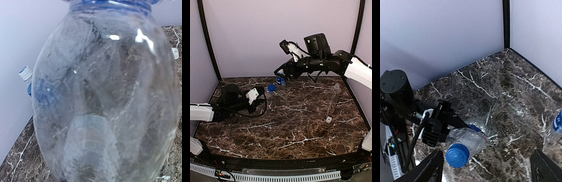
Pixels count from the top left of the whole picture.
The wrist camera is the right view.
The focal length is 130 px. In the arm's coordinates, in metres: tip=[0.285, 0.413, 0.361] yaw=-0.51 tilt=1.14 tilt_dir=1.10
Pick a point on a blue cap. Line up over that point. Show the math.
Blue cap: pixel (457, 154)
Spot straight below the gripper: (497, 176)
Gap right in the image ≈ -0.045 m
Gap up in the image ≈ 0.015 m
Image right, in the arm's axes = (cos(yaw), sin(yaw)) = (cos(-0.51), sin(-0.51)) = (0.873, -0.488)
Image up, in the arm's axes = (-sin(yaw), cos(yaw)) = (0.488, 0.873)
Move = gap right × image right + gap up × image up = -0.045 × (0.873, -0.488) + 0.015 × (0.488, 0.873) = (-0.032, 0.035) m
New position = tip + move = (0.285, 0.413) + (-0.032, 0.035) = (0.253, 0.448) m
Length of the move = √((-0.032)² + 0.035²) = 0.047 m
Lined up before moving (within 0.02 m)? 0.047 ≥ 0.02, so no
